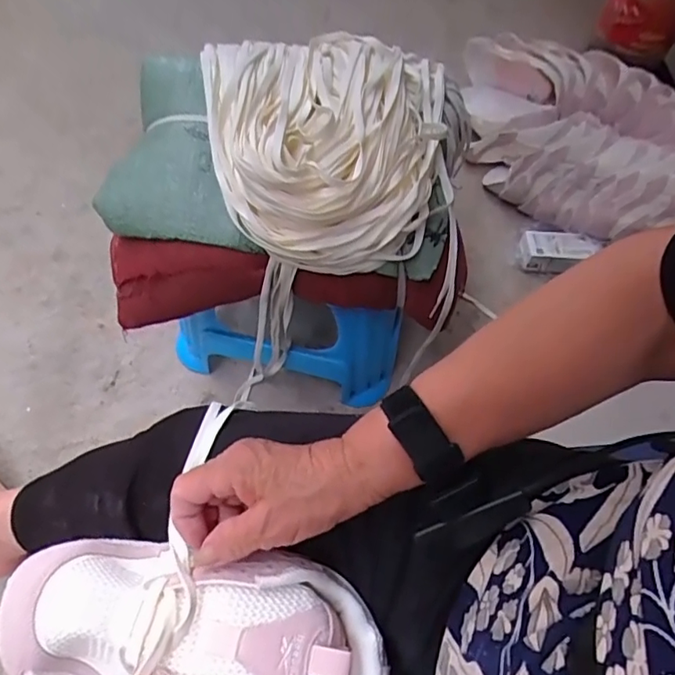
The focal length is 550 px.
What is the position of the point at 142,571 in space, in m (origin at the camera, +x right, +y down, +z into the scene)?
(-0.120, 0.143, 0.339)

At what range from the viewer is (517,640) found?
10.70 inches

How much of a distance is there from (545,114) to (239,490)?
97.4 cm

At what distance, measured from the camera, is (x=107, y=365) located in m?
0.810

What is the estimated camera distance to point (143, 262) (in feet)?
1.799

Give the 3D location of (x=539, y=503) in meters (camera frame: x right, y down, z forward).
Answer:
(0.126, 0.103, 0.345)

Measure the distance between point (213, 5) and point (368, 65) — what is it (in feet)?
2.359

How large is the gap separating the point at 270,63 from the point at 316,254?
24.0cm

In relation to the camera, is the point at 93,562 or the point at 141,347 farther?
the point at 141,347

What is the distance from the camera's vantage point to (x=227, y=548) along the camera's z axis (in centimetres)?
31.5

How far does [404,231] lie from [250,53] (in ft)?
0.886

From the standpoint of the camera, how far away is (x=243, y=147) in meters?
0.490

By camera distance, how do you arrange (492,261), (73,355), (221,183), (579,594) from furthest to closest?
(492,261) > (73,355) > (221,183) > (579,594)

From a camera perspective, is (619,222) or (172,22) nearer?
(619,222)

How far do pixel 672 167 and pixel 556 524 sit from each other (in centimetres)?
76.7

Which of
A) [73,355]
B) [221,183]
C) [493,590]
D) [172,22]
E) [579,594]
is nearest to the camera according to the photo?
[579,594]

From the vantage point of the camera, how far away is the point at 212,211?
523 millimetres

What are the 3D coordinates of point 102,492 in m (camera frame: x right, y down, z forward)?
(-0.189, 0.125, 0.445)

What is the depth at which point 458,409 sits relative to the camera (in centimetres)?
30.0

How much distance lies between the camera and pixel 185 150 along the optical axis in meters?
0.554

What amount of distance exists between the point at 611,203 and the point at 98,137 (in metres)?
0.909

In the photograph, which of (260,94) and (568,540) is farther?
(260,94)

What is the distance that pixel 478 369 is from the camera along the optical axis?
300mm
